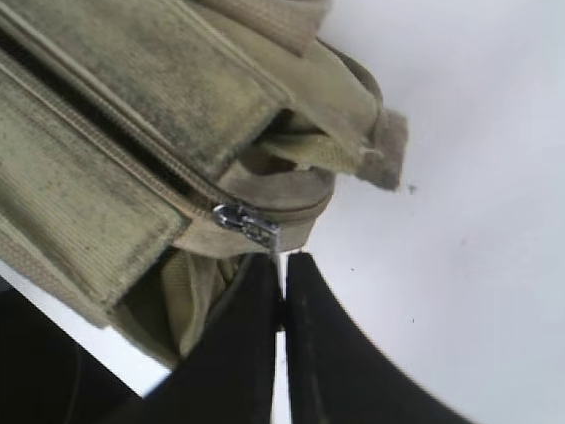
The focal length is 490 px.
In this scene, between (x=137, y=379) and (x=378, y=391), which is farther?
(x=137, y=379)

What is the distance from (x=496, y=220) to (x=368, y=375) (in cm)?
21.8

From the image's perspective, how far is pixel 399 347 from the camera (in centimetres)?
27.6

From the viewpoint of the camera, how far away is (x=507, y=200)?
26.2 cm

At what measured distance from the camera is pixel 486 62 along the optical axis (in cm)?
25.7

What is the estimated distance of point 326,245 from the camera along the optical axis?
277 mm

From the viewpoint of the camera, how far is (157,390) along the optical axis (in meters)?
0.070

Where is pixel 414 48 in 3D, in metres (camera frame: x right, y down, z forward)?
(0.071, -0.088, 0.261)

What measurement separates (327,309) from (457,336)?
20.6 centimetres

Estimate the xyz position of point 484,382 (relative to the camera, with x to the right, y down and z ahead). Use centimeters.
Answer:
(11.0, 9.2, 27.1)

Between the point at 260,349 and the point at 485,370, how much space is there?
23.1 centimetres

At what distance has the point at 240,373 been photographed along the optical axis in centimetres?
7.3

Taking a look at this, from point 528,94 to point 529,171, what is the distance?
4.0cm

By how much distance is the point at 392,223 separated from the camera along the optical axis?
27.1cm

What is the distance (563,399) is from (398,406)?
0.837ft

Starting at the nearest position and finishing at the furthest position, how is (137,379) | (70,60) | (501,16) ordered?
1. (70,60)
2. (501,16)
3. (137,379)

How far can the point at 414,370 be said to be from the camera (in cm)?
27.6

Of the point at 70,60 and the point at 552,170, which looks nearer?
the point at 70,60

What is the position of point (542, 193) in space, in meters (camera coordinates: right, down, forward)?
(0.137, -0.010, 0.259)

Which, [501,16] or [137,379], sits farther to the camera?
[137,379]

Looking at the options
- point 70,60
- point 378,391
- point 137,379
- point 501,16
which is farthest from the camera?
point 137,379

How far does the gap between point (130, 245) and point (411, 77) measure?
19.6cm

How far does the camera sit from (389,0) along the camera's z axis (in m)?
0.261
